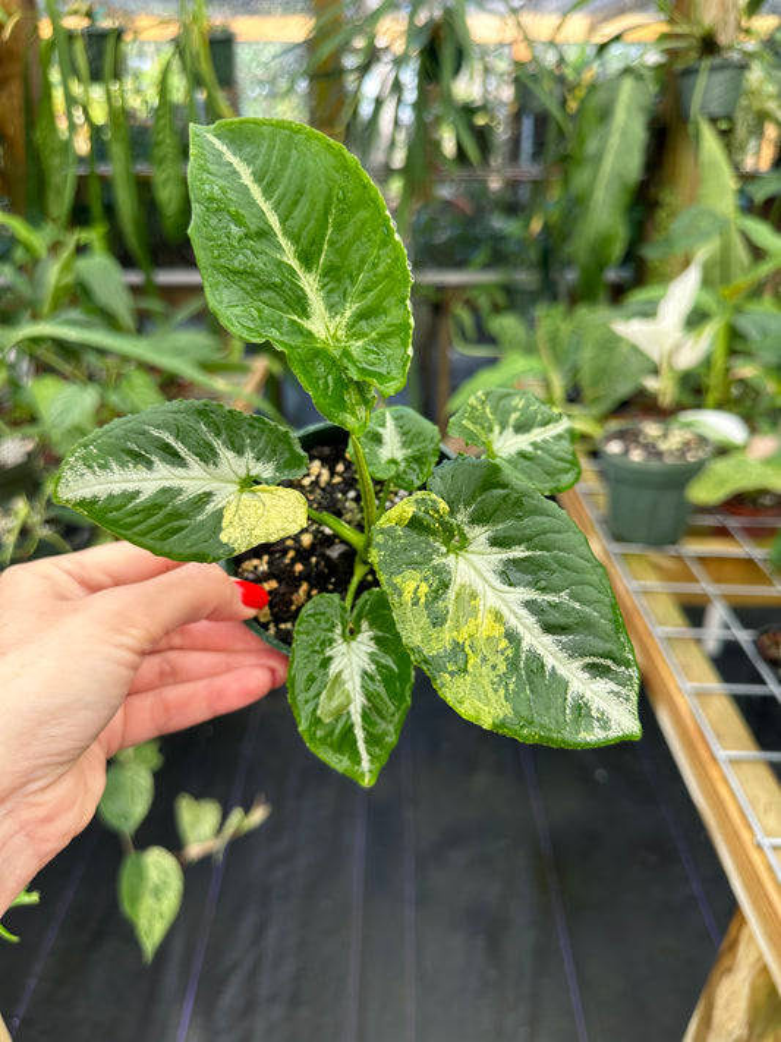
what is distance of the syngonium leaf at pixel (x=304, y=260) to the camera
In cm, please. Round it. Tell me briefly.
It's 30cm away.
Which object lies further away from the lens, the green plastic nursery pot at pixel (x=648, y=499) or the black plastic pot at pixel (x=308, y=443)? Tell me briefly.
Looks like the green plastic nursery pot.
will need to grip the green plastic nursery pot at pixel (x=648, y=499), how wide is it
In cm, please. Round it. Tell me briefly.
Something like 9cm.
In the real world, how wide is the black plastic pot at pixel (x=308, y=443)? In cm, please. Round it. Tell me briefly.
Something like 10cm.
